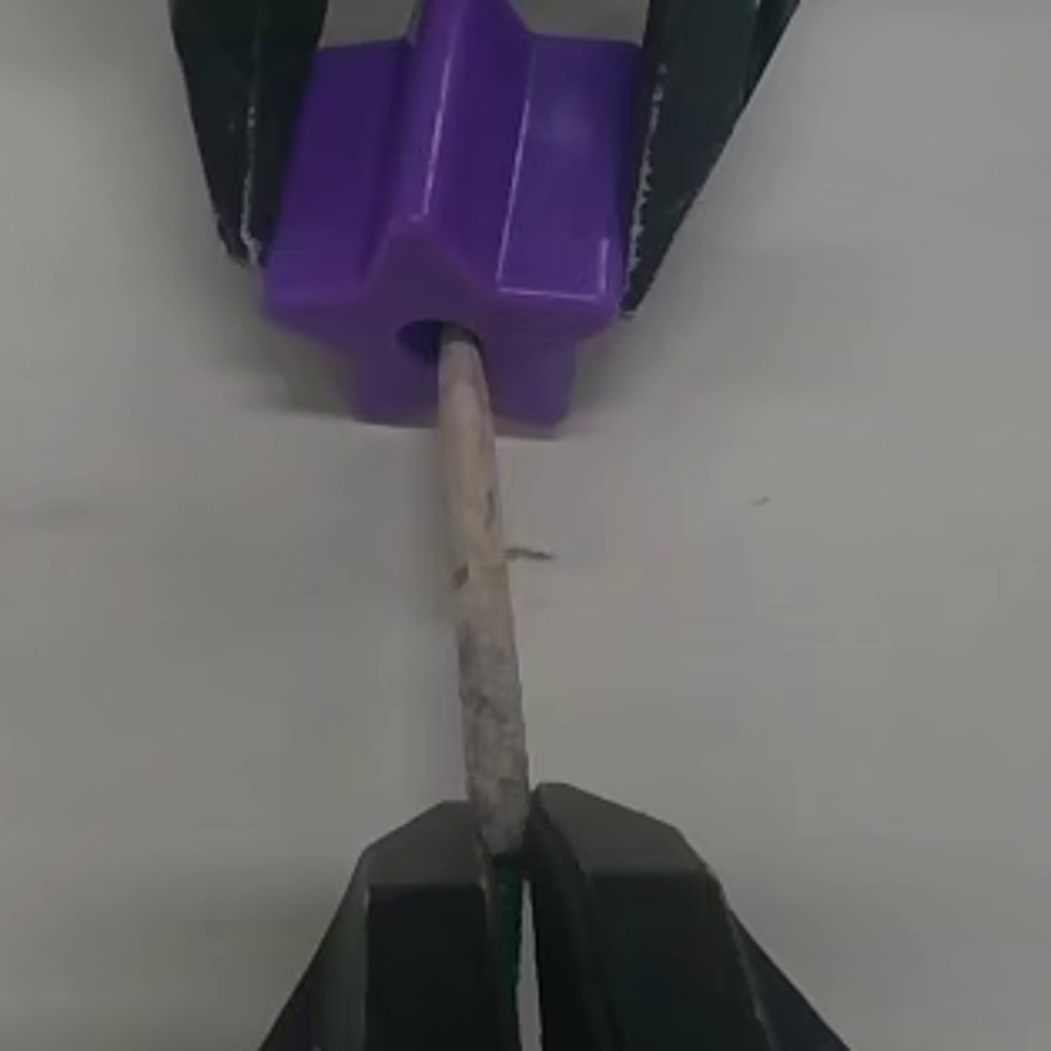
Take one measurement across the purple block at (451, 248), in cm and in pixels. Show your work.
Actual span ≈ 3.9 cm
Edge pixels: (415, 418), (505, 2)
Span in the image = √((505 − 415)² + (418 − 2)²) = 426 px
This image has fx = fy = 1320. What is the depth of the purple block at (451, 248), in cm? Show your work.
Depth = focal length × actual span ÷ span in the image = 1320 × 3.9 ÷ 426 = 12.1 cm
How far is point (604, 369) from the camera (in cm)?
13.7
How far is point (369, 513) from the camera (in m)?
0.13
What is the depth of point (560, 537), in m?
0.13
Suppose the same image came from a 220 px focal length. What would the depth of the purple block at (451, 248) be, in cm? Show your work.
Depth = focal length × actual span ÷ span in the image = 220 × 3.9 ÷ 426 = 2.0 cm
